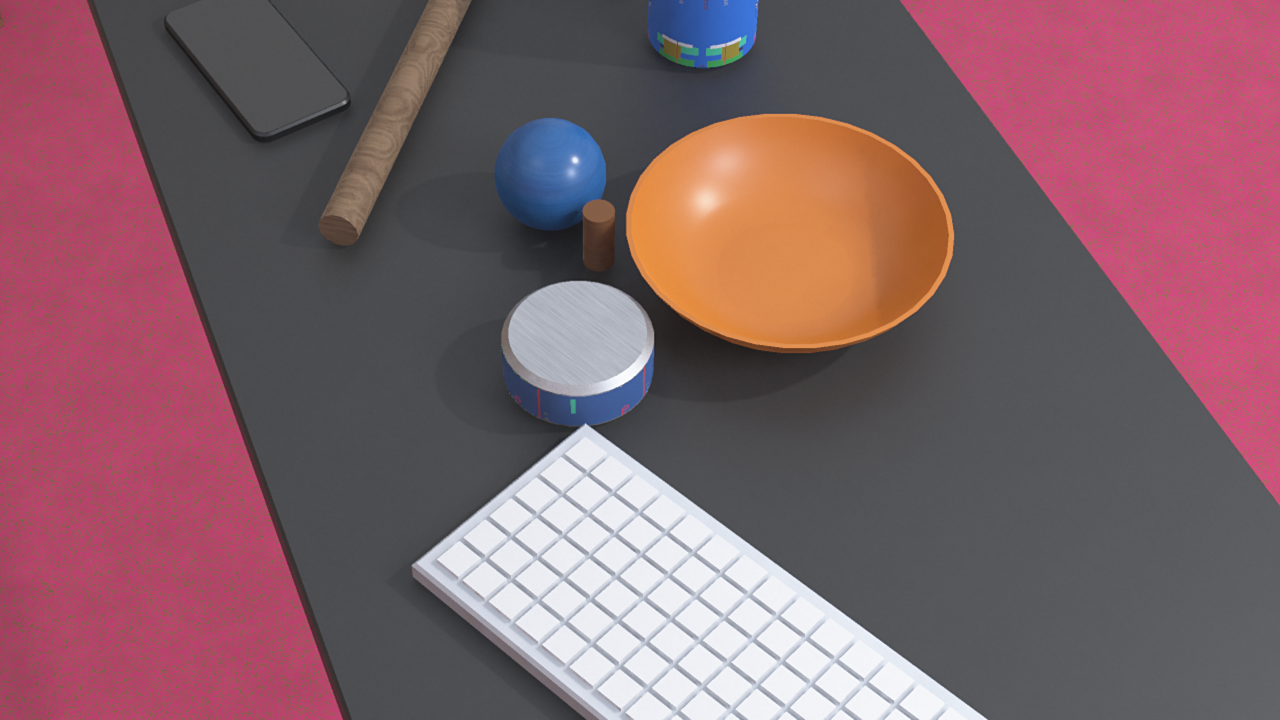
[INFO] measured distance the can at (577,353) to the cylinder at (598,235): 0.10 meters
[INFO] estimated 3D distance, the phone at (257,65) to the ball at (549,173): 0.25 meters
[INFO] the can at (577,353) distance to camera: 1.13 meters
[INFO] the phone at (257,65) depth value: 1.32 meters
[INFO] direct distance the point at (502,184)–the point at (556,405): 0.16 meters
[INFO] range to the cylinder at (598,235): 1.20 meters
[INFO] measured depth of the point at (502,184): 1.21 meters
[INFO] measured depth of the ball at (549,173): 1.19 meters
